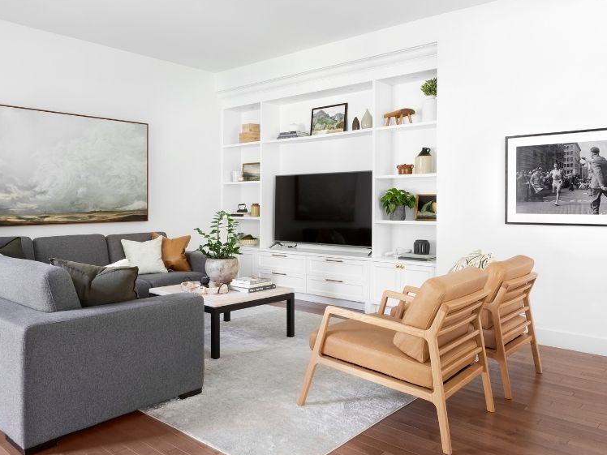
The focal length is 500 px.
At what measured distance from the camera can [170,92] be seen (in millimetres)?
6285

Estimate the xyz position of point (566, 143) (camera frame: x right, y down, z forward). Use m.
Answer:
(2.15, -0.69, 4.24)

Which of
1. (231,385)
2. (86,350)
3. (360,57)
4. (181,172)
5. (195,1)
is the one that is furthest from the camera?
(181,172)

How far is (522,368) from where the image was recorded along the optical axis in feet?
12.4

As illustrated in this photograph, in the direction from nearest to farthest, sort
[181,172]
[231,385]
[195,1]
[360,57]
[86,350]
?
1. [86,350]
2. [231,385]
3. [195,1]
4. [360,57]
5. [181,172]

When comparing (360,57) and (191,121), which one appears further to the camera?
(191,121)

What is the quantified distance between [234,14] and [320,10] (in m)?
0.83

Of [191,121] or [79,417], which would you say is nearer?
[79,417]

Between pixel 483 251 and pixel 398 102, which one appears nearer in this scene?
pixel 483 251

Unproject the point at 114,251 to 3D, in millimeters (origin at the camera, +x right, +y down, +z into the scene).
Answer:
(-2043, 263, 5257)

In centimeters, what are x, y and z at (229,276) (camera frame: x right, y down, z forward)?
(-66, 44, 439)

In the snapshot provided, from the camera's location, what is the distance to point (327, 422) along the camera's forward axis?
2.76 meters

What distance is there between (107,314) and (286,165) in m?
4.43

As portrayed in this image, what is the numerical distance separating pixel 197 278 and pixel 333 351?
2.73 metres

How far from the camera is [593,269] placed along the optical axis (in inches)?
165

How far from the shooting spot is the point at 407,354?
2.64 meters

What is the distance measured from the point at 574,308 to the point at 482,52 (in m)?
2.38

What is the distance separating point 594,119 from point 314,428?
3315 mm

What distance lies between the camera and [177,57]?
6078 millimetres

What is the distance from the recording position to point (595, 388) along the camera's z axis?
345cm

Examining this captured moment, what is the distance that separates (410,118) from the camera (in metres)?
5.41

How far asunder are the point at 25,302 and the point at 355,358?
1.80 m

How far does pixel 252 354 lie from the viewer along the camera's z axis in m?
3.93
